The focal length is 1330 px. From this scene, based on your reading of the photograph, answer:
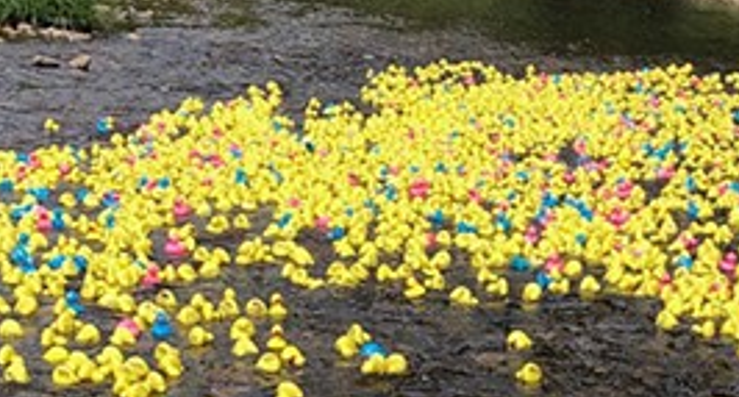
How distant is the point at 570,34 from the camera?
55.0 feet

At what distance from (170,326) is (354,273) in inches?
45.0

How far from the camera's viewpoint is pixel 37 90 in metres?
11.5

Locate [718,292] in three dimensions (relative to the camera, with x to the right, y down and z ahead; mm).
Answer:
(1746, 477, 6568)

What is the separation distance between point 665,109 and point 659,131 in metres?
0.79

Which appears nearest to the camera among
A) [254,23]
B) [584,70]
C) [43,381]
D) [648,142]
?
[43,381]

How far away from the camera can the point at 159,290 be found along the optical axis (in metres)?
6.82

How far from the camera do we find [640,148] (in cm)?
1007

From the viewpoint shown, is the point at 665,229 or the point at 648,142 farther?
the point at 648,142

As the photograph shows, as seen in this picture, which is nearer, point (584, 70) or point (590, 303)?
point (590, 303)

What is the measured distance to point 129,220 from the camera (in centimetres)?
775

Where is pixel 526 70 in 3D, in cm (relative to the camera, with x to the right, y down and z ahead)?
(161, -131, 1354)

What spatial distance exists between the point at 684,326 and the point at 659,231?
1.60 m

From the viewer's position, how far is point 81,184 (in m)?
8.70

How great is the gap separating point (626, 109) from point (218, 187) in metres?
4.51

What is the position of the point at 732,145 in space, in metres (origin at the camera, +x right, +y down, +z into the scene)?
(2.88, -0.42, 10.38)

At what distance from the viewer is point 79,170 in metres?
8.96

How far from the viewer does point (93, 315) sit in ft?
21.1

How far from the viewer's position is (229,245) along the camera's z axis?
25.1 feet

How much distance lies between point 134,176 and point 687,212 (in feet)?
11.6

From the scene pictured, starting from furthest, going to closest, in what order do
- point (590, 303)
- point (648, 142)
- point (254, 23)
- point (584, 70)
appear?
point (254, 23), point (584, 70), point (648, 142), point (590, 303)

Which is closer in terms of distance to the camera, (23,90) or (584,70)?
(23,90)

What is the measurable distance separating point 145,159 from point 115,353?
3.66 meters
